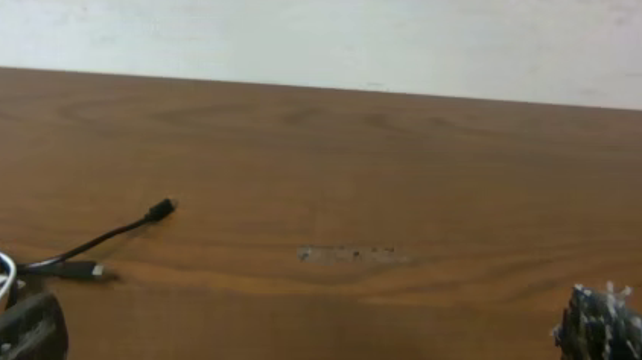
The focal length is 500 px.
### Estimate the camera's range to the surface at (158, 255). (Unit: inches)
13.6 inches from the camera.

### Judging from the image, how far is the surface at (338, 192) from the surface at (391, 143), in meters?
I get 0.109 meters.

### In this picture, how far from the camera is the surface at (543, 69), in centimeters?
I'd say 61.9 centimeters.

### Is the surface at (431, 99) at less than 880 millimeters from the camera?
Yep.

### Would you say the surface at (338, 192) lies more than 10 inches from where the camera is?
Yep.

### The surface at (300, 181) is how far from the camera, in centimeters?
Close to 43.9 centimeters.

